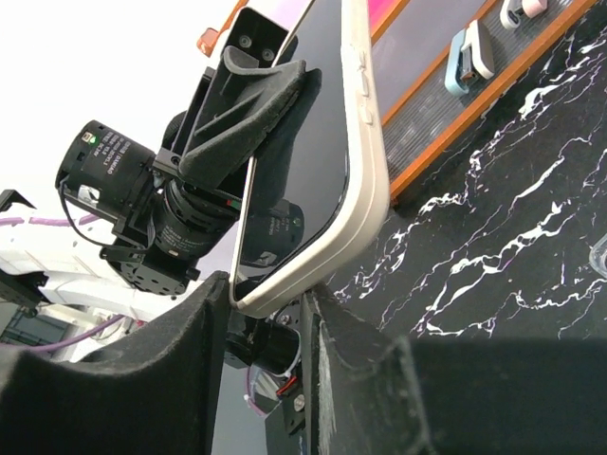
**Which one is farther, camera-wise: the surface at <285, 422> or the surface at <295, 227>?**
The surface at <285, 422>.

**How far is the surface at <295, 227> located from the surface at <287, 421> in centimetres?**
Approx. 43.0 cm.

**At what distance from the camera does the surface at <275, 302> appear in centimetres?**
Approx. 12.7 cm.

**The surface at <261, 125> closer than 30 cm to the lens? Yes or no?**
Yes.

